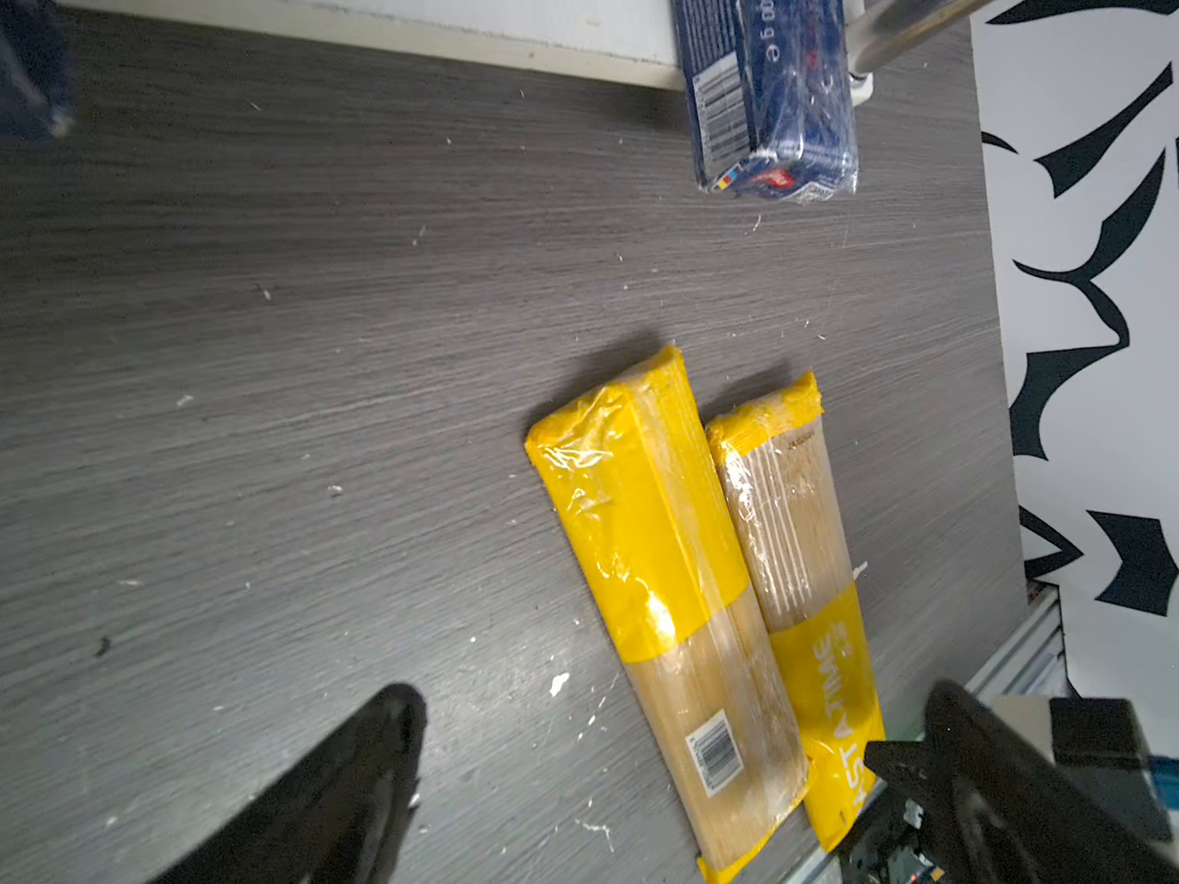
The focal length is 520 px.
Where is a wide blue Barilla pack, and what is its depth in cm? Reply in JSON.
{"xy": [763, 56], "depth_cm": 19.7}
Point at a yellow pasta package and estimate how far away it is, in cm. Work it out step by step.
Location: (768, 447)
Opposite edges: (761, 398), (847, 830)
Apparent span = sqrt((847 - 761)^2 + (830 - 398)^2) = 440 px
Physical span: about 27.4 cm
Depth = focal length * physical span / apparent span = 520 * 27.4 / 440 = 32.4 cm
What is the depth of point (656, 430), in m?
0.252
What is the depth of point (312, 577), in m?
0.197
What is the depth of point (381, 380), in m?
0.211
